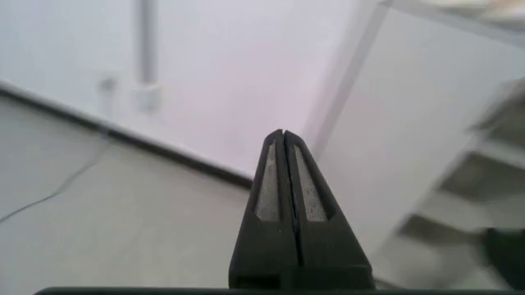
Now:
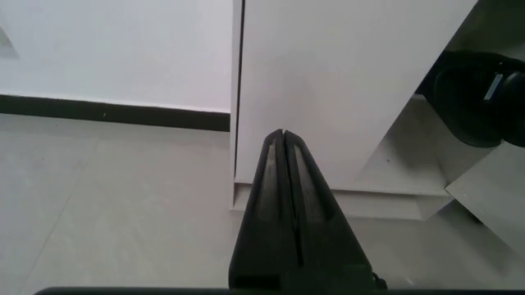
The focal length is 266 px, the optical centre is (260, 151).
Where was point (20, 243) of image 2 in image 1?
[149, 226]
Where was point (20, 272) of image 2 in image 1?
[147, 245]
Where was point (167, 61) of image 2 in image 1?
[270, 125]
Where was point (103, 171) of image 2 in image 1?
[206, 190]
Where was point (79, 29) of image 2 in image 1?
[221, 96]
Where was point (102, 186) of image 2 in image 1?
[204, 201]
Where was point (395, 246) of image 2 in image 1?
out of view
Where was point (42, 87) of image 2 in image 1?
[180, 124]
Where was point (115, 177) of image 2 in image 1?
[213, 196]
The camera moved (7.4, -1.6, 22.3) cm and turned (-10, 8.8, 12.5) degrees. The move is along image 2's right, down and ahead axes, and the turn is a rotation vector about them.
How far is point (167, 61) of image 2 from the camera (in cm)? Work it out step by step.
In image 1: (270, 125)
Lens distortion: small
With the camera's turn undone = (270, 125) rotated by (10, -8.8, -12.5) degrees = (218, 80)
Shift in x = 218 - 167 = 51 px
Pixels from centre = 218 - 260 = -42 px
Depth = (focal length * move right - pixels from centre * move ahead) / shift = (266 * 7.4 - (-42) * 22.3) / 51 = (1968.4 - (-936.6)) / 51 = 2905 / 51 = 57.0 cm
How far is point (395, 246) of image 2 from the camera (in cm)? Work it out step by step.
In image 1: out of view, so can't triangulate
Depth by eye: about 58.2 cm
